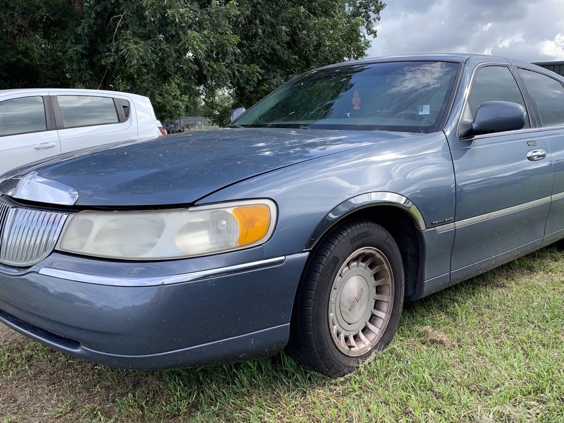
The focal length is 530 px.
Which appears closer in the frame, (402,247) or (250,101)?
(402,247)

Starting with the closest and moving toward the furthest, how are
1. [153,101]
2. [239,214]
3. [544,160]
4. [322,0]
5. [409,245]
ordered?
1. [239,214]
2. [409,245]
3. [544,160]
4. [153,101]
5. [322,0]

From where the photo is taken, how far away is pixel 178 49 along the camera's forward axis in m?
9.79

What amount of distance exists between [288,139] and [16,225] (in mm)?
1280

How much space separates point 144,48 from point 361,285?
8.06 meters

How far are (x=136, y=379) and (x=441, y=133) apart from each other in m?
1.95

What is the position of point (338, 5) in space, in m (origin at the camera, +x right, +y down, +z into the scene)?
(1.68, -6.10, 15.95)

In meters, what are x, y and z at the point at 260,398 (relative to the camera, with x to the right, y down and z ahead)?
(-0.09, 0.80, 2.26)

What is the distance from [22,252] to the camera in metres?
2.11

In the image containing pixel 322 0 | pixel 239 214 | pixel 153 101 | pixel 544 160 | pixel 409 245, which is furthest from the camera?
pixel 322 0

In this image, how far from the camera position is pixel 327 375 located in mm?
2310

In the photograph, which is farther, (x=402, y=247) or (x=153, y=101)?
(x=153, y=101)

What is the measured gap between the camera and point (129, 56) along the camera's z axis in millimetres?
9168

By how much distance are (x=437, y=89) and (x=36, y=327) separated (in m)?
2.37

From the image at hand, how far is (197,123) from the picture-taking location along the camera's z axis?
28099 millimetres

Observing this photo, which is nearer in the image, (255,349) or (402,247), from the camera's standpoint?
(255,349)

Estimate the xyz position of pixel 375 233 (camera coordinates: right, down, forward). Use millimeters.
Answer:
(422, 97, 2376)

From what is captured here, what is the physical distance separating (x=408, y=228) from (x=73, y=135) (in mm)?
4948

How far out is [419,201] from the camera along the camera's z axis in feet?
8.23

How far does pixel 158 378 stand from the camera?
2.47 metres

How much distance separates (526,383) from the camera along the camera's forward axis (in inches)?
90.5

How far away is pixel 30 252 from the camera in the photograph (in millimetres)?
2082

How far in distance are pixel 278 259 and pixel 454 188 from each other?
1.20 m
